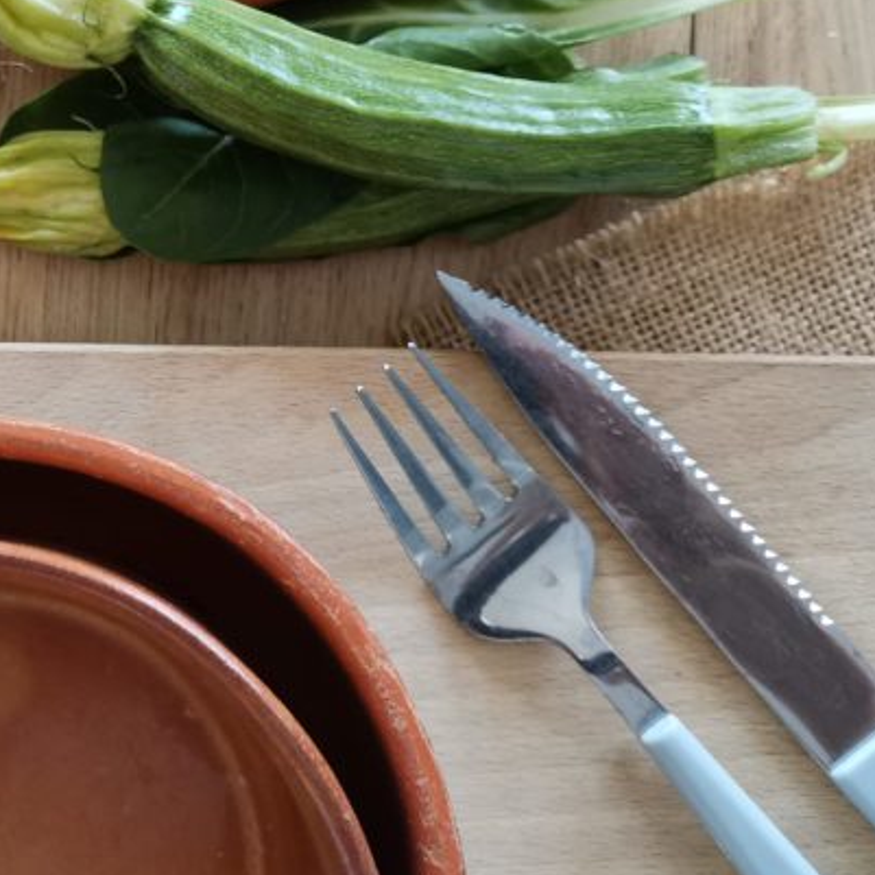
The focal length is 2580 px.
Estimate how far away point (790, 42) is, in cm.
49.3
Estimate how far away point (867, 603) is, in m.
0.46
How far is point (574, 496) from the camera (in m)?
0.46
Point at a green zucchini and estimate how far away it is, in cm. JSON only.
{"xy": [463, 114], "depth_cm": 46.4}
